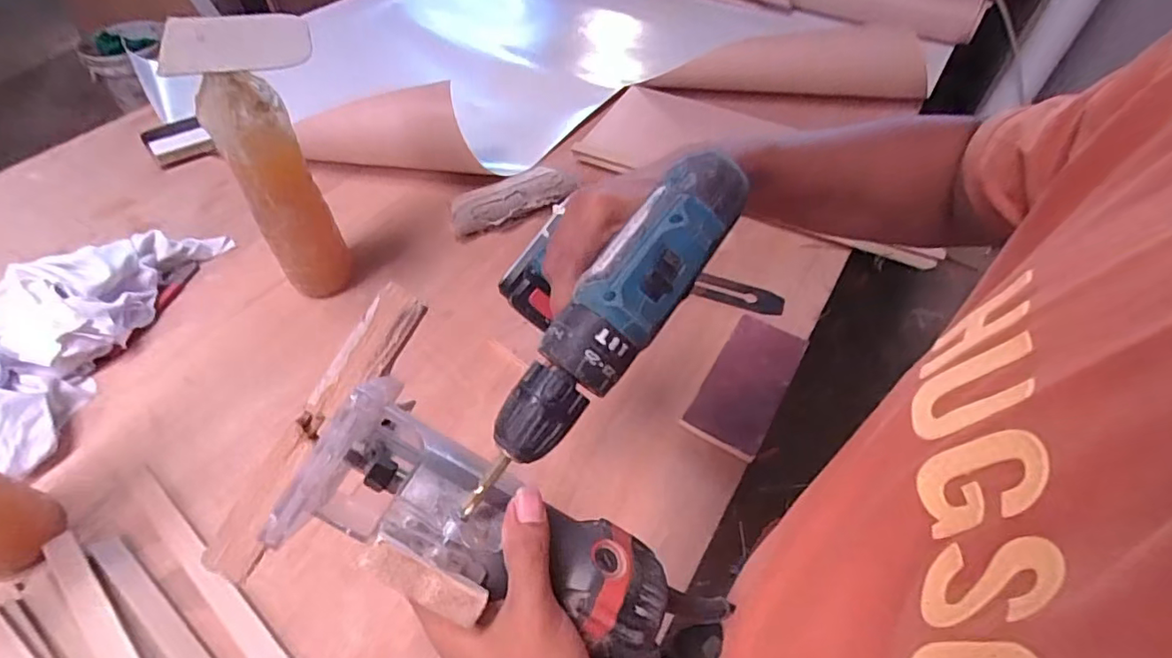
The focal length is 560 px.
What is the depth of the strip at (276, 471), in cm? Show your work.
Endpoints: (408, 291), (218, 573)
Physical span ≈ 20.1 cm
Span in pixels = √((408 − 218)² + (573 − 291)²) = 340 px
Distance from the camera = focal length × physical span / span in pixels = 560 × 20.1 / 340 = 33.1 cm
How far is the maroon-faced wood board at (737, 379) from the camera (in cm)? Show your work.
Endpoints: (775, 326), (716, 445)
Physical span ≈ 16.0 cm
Span in pixels = √((775 − 716)² + (445 − 326)²) = 133 px
Distance from the camera = focal length × physical span / span in pixels = 560 × 16.0 / 133 = 67.4 cm
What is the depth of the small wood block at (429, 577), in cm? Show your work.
Endpoints: (365, 550), (483, 613)
Physical span ≈ 6.6 cm
Span in pixels = √((483 − 365)² + (613 − 550)²) = 134 px
Distance from the camera = focal length × physical span / span in pixels = 560 × 6.6 / 134 = 27.6 cm
